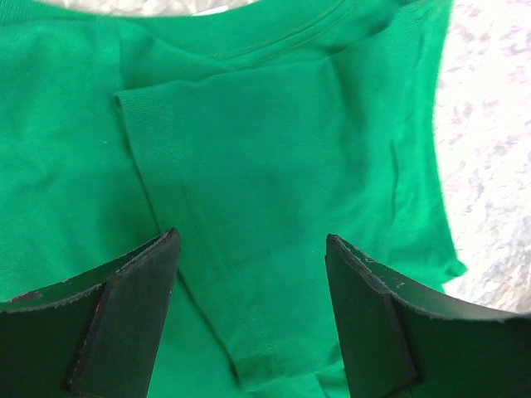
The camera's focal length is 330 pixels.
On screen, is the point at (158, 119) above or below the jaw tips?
above

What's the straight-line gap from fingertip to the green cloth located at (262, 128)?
around 2.3 inches

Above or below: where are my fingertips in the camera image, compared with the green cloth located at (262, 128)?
below

